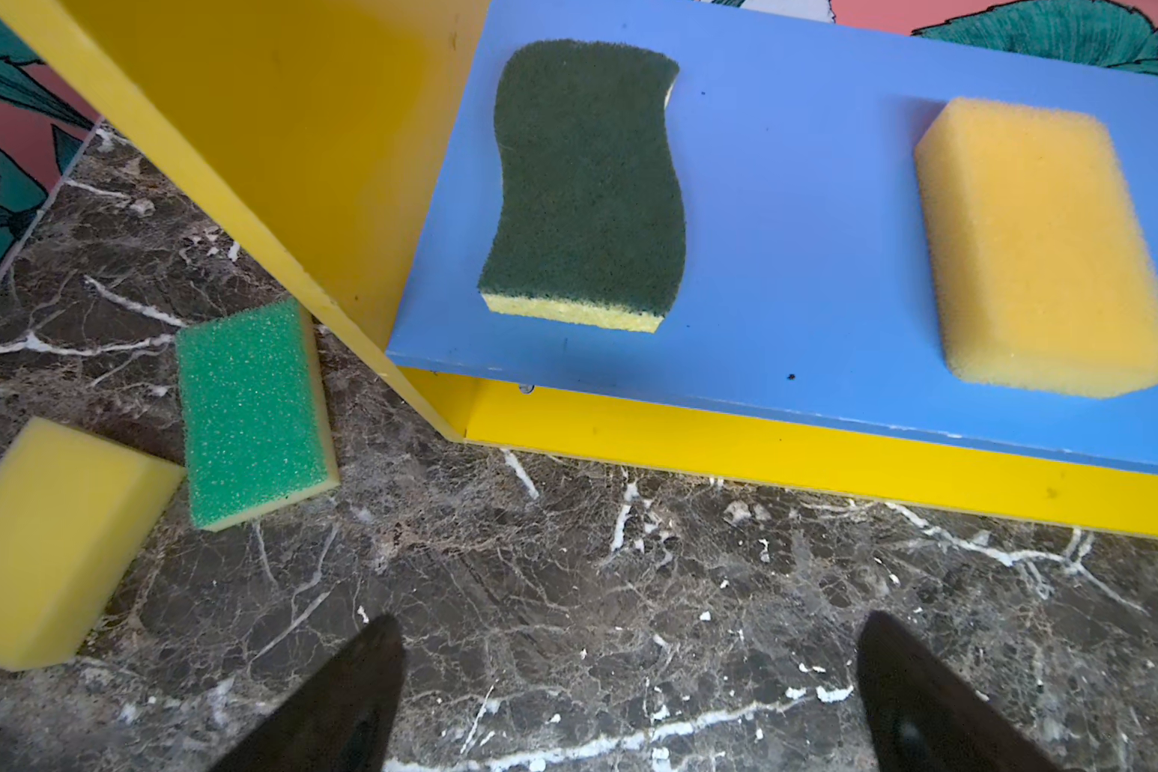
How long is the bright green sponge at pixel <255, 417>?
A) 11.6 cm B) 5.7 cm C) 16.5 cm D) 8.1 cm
A
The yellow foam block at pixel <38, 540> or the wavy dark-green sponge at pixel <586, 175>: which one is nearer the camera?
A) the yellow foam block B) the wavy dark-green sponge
B
